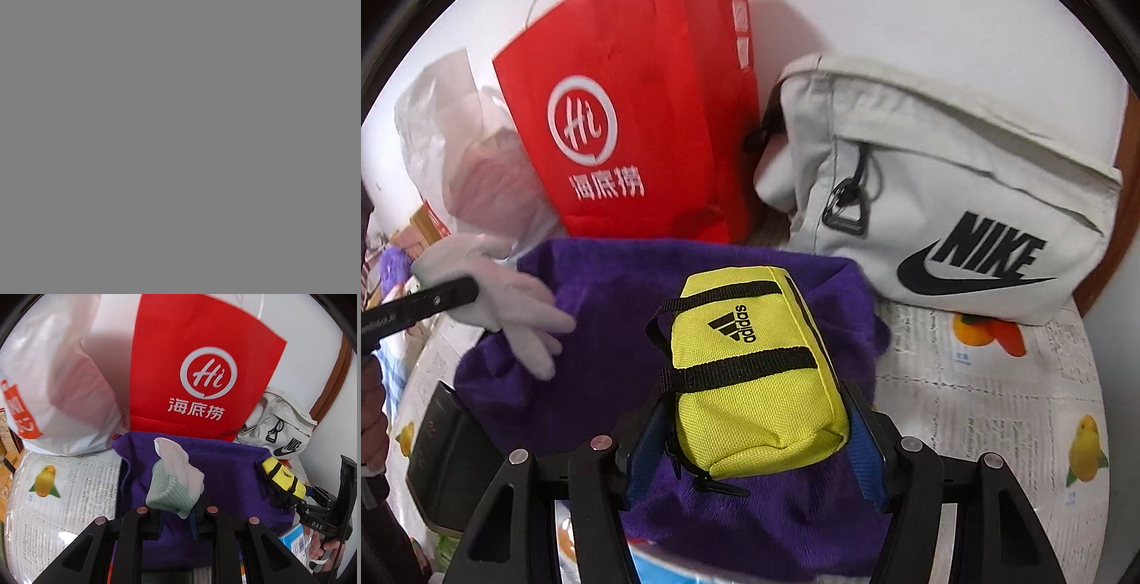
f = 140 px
the spot at (186,433) range from camera:
25.8 cm
range to the white-and-mint knit glove located at (176,479):
7.9 cm
camera distance difference the spot at (171,400) vs the spot at (171,374):
3.4 cm
the spot at (282,454) vs the spot at (199,381) farther:
the spot at (282,454)
the spot at (186,420) observed depth:
23.6 cm
estimated depth of the spot at (198,448):
26.1 cm
point-to-point distance the spot at (199,381)–the white-and-mint knit glove located at (176,479):
15.6 cm
